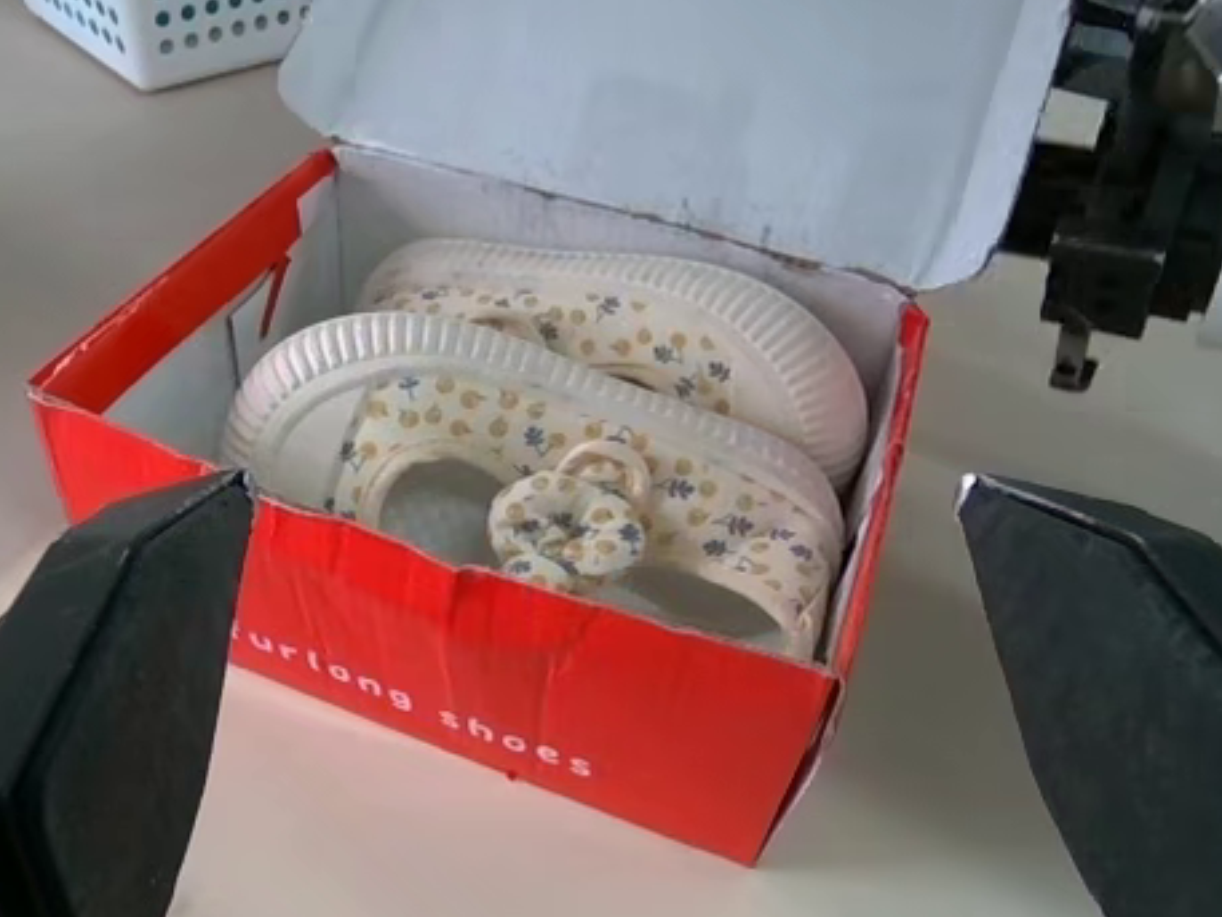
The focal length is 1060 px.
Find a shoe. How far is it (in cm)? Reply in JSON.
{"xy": [696, 332], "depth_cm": 28.6}
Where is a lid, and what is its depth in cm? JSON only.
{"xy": [677, 46], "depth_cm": 31.4}
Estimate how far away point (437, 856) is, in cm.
24.0
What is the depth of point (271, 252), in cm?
32.0
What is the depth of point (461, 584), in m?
0.216
